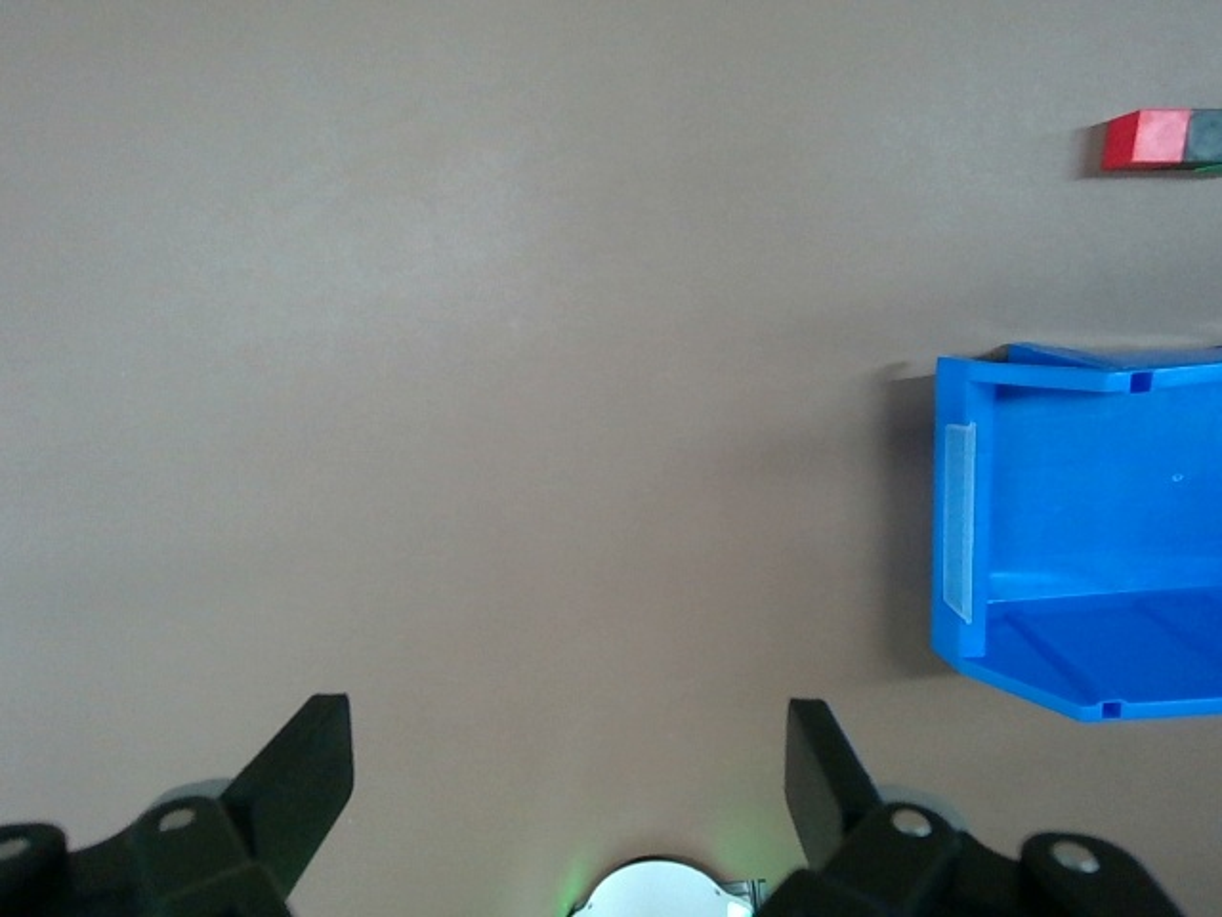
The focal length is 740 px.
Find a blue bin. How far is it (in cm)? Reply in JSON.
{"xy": [1075, 459], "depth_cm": 58.4}
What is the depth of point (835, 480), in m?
0.596
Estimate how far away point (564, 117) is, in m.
0.540
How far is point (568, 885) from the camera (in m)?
0.706
